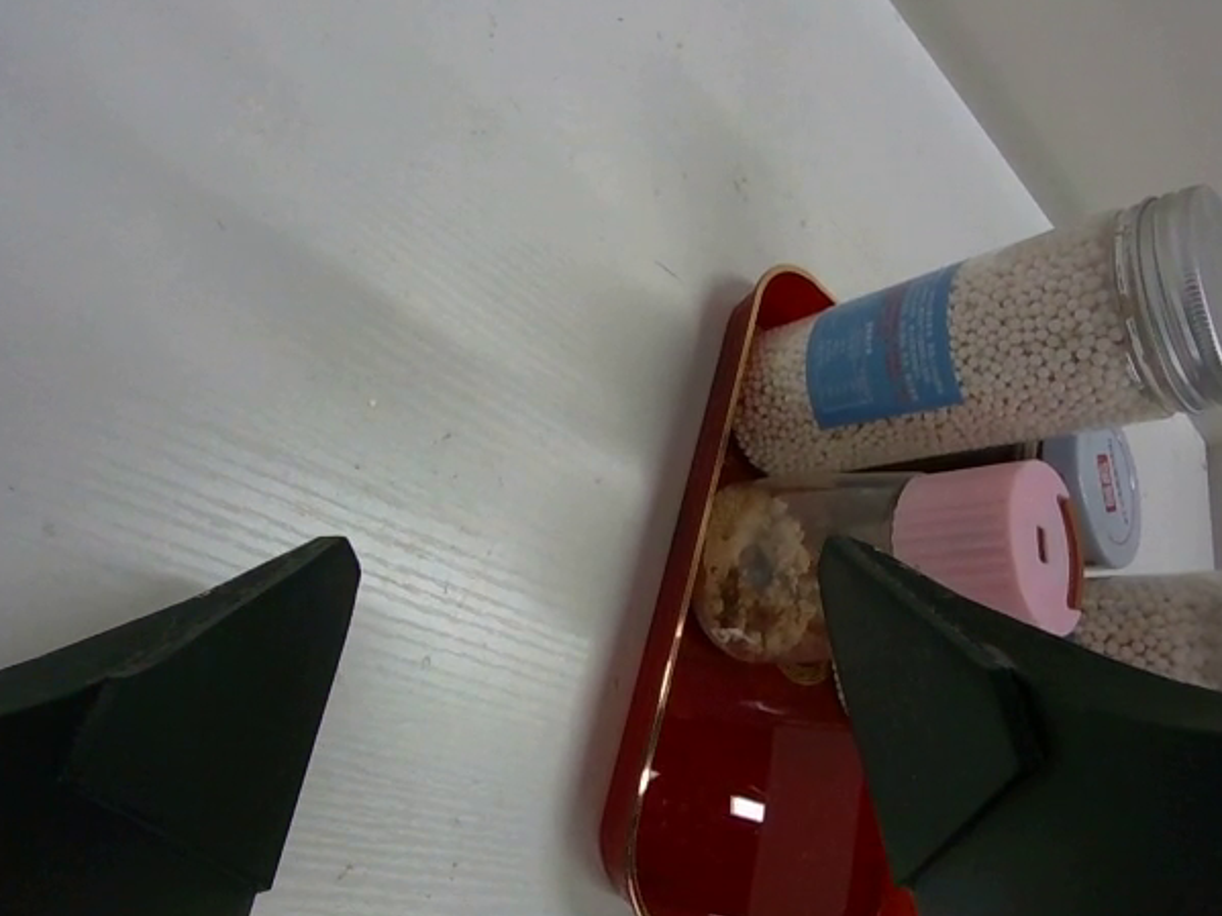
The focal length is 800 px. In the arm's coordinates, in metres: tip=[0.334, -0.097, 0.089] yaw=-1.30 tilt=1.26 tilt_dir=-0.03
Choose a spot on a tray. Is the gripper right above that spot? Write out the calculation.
Tray: pixel (739, 827)
Spot straight below the gripper: (393, 588)
Offset right in the image ≈ 0.132 m
Offset up in the image ≈ -0.072 m
Image right, in the arm's axes = (cos(yaw), sin(yaw)) = (cos(-1.30), sin(-1.30)) = (0.267, -0.964)
Image up, in the arm's axes = (-sin(yaw), cos(yaw)) = (0.964, 0.267)
Move = offset right * image right + offset up * image up = 0.132 * (0.267, -0.964) + (-0.072) * (0.964, 0.267) = (-0.034, -0.146) m
Goal = tip + move = (0.334, -0.097) + (-0.034, -0.146) = (0.300, -0.243) m
Distance to move = sqrt((-0.034)^2 + (-0.146)^2) = 0.150 m
Lined up (within 0.02 m)? 0.150 >= 0.02, so no
